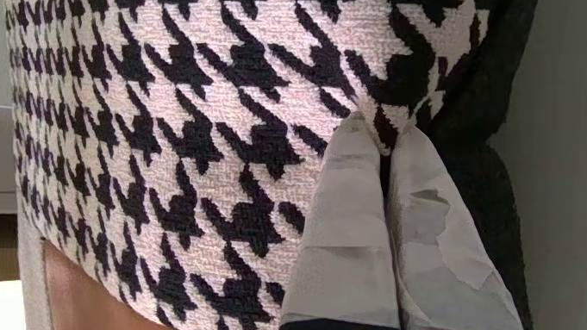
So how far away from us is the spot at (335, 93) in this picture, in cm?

15.8

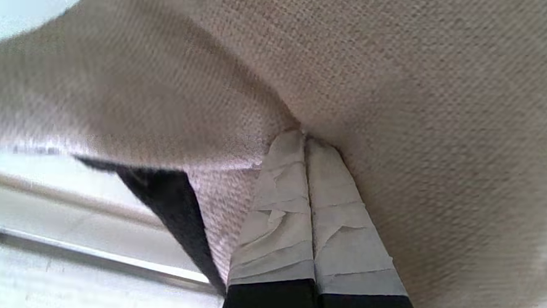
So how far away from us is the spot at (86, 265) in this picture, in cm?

19.3

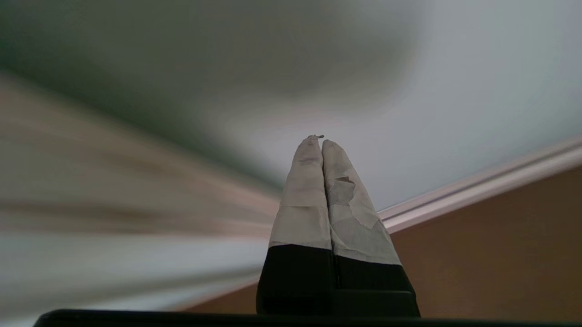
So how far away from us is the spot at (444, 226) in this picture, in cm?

73.8

